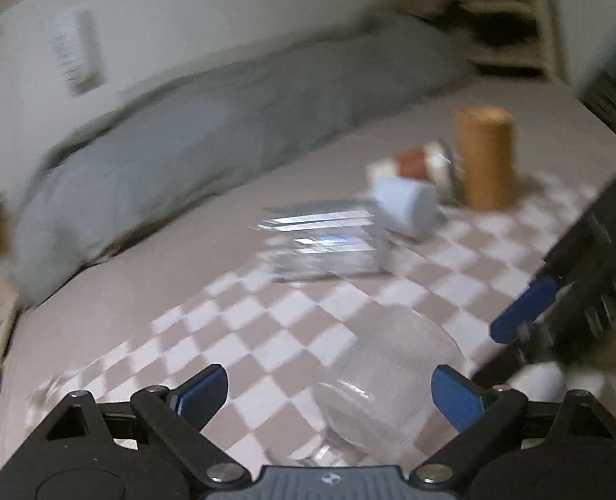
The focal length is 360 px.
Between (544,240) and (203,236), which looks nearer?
(544,240)

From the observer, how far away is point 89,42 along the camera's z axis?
3.018 feet

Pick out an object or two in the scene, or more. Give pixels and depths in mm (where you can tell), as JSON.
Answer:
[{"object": "pale blue cup", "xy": [406, 208], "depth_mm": 362}, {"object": "clear ribbed box", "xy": [324, 244]}, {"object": "checkered cloth", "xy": [255, 315], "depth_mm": 359}, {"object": "orange cylinder", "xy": [486, 159], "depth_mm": 362}]

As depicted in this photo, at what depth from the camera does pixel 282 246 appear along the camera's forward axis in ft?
1.190

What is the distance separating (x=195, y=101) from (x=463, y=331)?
105.2 cm

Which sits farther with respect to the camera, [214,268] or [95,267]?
[95,267]

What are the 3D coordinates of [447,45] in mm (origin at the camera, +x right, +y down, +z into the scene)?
(597, -927, 1302)

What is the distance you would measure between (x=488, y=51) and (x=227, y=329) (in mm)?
1775

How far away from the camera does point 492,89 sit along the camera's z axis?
3.915 feet

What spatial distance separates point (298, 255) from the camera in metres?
0.368

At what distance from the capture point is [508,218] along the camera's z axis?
0.371 metres

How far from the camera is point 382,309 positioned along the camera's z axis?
31.2 centimetres

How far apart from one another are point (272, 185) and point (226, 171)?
0.541ft

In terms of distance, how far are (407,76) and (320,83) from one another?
1.136 ft

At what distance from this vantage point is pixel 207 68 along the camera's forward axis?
1.170 meters

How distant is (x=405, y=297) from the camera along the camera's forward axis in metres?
0.316

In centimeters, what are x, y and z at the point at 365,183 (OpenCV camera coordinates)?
(11.8, -14.1, 73.0)

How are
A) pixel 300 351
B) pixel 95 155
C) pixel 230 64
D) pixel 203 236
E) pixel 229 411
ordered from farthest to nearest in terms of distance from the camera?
1. pixel 230 64
2. pixel 95 155
3. pixel 203 236
4. pixel 300 351
5. pixel 229 411
